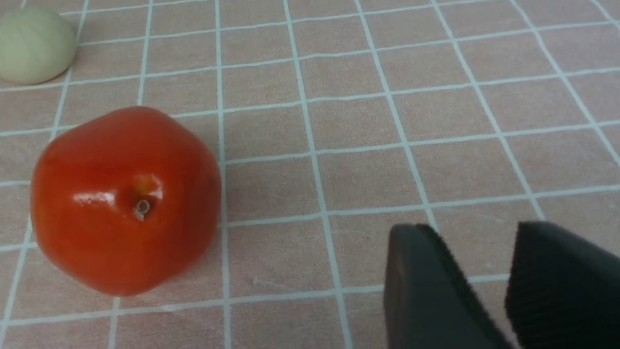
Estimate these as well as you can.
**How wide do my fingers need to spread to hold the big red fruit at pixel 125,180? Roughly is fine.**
3 inches

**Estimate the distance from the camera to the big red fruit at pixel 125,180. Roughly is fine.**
9 inches

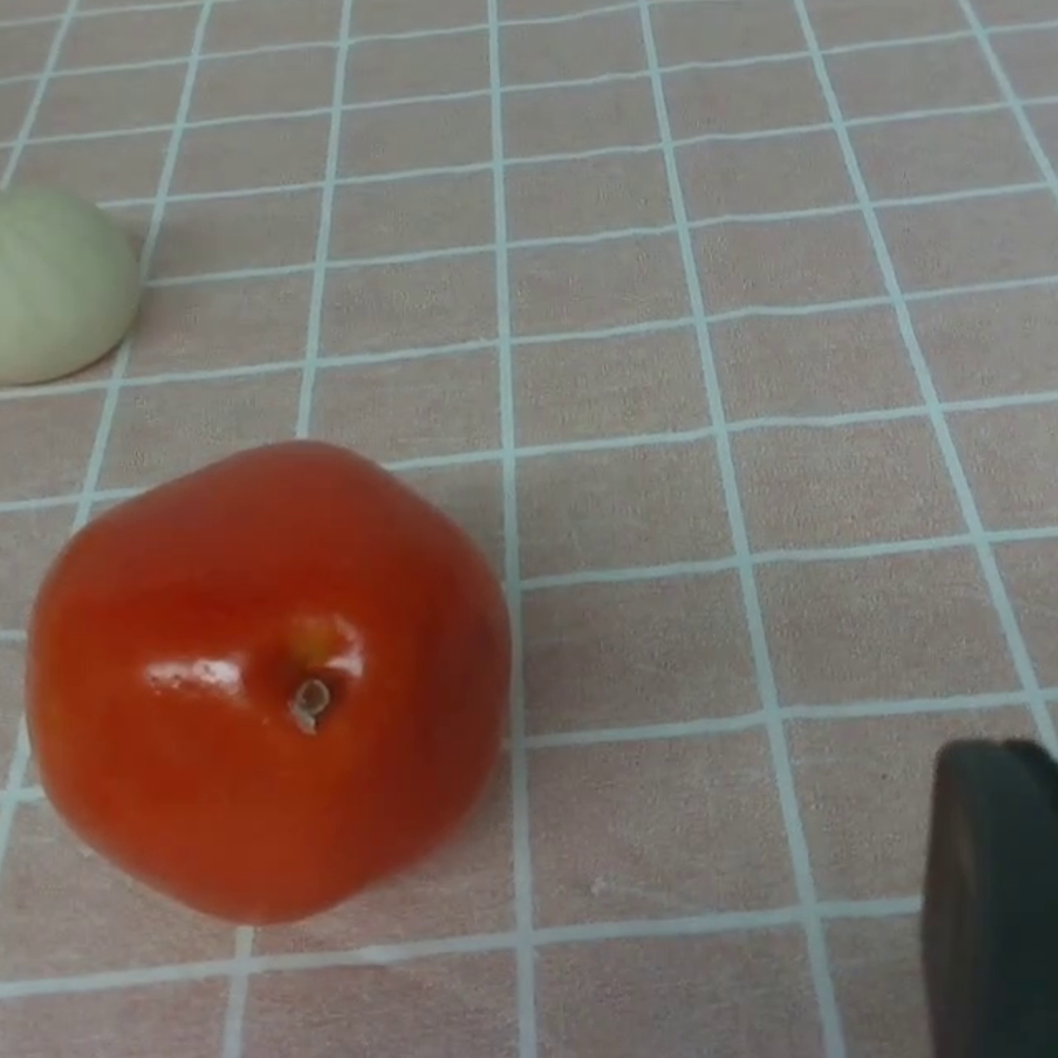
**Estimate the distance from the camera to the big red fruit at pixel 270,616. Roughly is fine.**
9 inches

